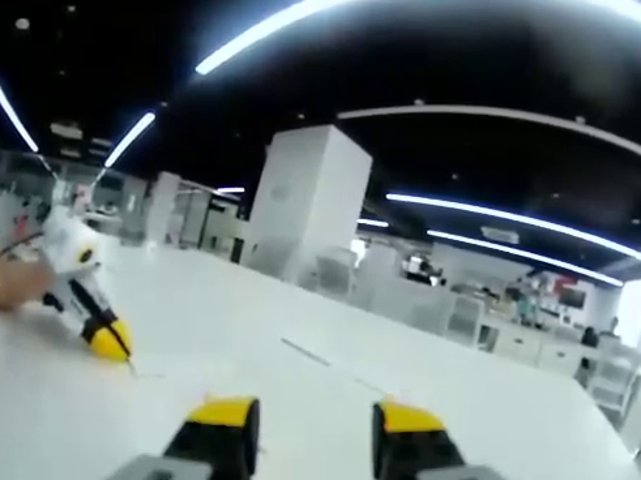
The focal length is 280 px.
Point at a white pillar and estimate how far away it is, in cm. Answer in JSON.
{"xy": [315, 176], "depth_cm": 272.9}
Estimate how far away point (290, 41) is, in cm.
172.3
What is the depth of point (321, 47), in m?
1.761
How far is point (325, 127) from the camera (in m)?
2.743
